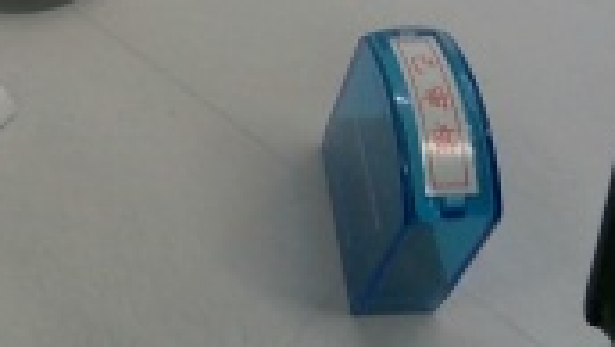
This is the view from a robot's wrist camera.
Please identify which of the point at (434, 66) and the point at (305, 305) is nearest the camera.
the point at (434, 66)
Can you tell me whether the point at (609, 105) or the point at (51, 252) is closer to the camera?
the point at (51, 252)
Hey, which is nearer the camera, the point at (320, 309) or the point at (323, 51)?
the point at (320, 309)
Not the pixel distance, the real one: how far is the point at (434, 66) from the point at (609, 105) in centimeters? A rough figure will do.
approx. 9 cm
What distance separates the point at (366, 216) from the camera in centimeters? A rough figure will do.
approx. 19 cm
